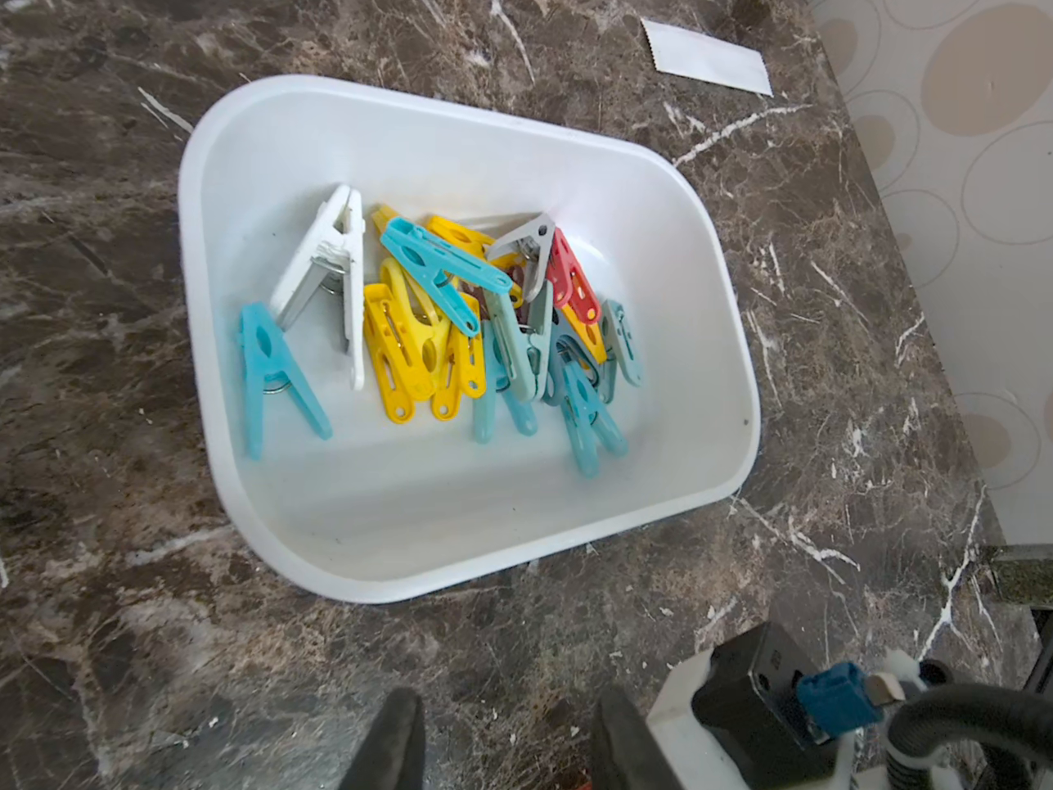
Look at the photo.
[request] The camera defines the axes x right, y down, z forward. What's the position of the white paper strip relative to it in millimetres?
[reply] 146, -261, 432
